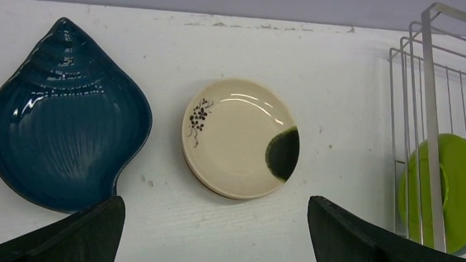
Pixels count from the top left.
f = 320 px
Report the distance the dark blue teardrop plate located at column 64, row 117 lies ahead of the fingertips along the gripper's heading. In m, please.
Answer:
0.172 m
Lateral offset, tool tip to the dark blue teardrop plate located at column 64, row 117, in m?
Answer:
Left: 0.165 m
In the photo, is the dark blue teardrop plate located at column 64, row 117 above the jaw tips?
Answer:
Yes
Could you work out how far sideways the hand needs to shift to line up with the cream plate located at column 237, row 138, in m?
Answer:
Right: 0.019 m
